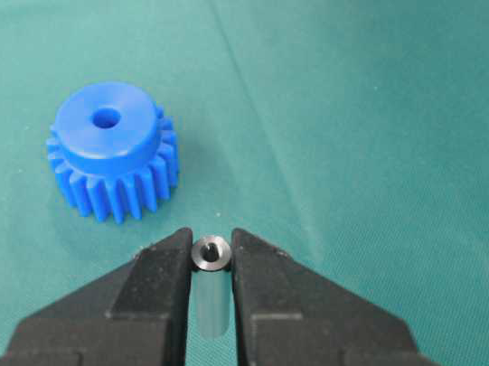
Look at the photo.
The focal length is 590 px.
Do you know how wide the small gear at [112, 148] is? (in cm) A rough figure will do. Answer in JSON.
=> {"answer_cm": 6}
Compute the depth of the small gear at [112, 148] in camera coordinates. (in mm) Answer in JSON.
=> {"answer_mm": 270}
